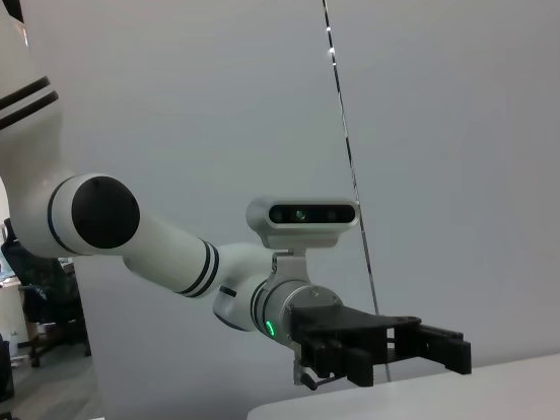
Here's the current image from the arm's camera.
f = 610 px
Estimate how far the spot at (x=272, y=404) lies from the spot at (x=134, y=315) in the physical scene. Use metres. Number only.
0.235

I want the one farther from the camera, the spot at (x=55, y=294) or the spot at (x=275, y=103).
spot at (x=55, y=294)

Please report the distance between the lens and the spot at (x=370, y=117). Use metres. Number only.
0.857

